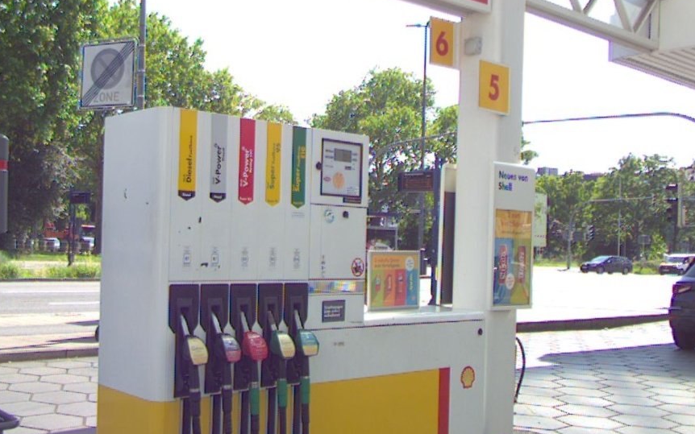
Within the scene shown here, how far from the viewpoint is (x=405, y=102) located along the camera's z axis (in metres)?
75.6

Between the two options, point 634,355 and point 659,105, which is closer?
point 634,355

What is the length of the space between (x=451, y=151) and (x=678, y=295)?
29.9 feet

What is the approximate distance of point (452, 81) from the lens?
5315 millimetres

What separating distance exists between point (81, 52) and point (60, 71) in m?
30.0

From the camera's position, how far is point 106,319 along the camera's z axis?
3.35 metres

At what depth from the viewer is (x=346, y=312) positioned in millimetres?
4016

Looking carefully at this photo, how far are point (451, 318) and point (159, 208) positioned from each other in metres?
2.08

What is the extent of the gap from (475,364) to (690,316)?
914cm

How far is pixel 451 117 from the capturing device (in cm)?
526

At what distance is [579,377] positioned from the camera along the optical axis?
897 cm

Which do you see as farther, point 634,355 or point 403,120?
point 403,120

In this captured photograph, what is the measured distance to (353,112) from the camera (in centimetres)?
7817

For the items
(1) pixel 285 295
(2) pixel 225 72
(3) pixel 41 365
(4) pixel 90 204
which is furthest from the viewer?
(2) pixel 225 72

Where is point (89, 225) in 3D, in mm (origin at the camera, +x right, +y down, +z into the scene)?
(-1106, 32, 3287)

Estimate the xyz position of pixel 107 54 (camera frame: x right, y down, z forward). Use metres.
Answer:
(-3.74, -2.46, 12.02)

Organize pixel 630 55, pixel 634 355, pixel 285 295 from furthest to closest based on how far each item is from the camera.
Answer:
1. pixel 630 55
2. pixel 634 355
3. pixel 285 295

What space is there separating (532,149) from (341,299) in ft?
257

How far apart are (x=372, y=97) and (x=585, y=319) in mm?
64935

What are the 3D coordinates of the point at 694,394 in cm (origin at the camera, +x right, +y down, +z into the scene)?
(323, 163, 827)

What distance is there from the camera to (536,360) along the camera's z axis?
10.1 m

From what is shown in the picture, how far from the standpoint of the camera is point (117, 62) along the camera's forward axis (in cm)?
1196

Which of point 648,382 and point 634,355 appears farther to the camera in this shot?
point 634,355
